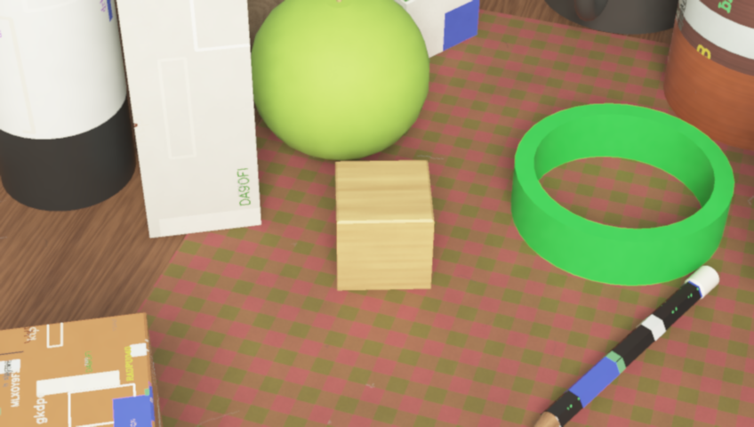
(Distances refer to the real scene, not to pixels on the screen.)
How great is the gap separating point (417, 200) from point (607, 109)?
118 millimetres

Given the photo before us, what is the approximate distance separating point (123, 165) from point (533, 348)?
0.20m

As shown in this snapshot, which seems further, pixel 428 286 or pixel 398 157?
pixel 398 157

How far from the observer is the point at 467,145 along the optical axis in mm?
605

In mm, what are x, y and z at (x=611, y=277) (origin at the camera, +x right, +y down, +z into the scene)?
(95, 26, 536)

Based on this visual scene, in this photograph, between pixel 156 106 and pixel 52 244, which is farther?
pixel 52 244

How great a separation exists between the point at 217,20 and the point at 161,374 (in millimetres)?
135

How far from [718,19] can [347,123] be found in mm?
170

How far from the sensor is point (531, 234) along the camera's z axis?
55.0 centimetres

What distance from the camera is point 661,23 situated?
67.5cm

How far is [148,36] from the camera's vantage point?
0.49 metres

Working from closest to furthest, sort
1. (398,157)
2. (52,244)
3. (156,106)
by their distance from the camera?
(156,106), (52,244), (398,157)

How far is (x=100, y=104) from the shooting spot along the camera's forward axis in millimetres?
545

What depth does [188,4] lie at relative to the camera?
48.4 centimetres

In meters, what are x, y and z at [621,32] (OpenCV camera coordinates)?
(0.126, -0.093, 0.675)

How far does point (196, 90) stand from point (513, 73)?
196mm

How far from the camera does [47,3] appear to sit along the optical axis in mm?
502

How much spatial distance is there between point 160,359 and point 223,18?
13.2 cm

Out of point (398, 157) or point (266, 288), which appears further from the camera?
point (398, 157)

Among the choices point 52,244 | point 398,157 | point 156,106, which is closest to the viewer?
point 156,106

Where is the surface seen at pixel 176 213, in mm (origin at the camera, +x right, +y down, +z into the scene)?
(-84, 0, 549)

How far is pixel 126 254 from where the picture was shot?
0.55 meters

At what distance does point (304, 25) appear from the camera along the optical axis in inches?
21.73
